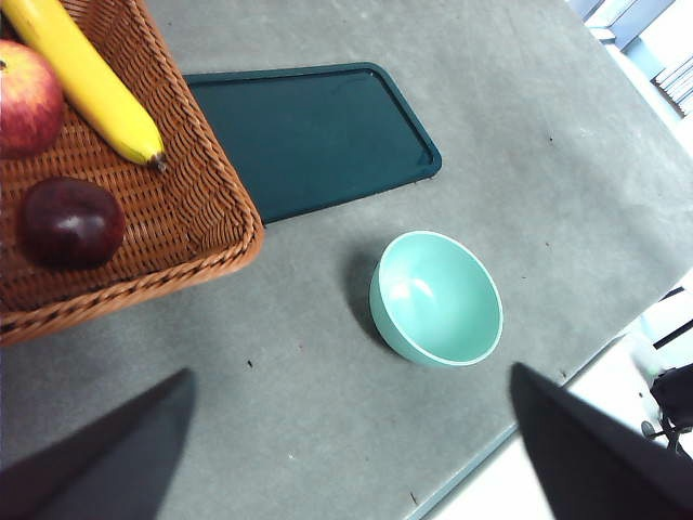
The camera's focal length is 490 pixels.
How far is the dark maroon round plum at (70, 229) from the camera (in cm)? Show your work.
Physical size ≈ 5.6 cm
Opposite edges: (70, 178), (70, 270)
Size in pixels = 270 - 178 = 92 px
Distance from the camera = focal length * physical size / size in pixels = 490 * 5.6 / 92 = 29.8 cm
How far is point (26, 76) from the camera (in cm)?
30.9
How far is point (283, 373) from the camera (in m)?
0.372
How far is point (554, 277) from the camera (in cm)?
56.7
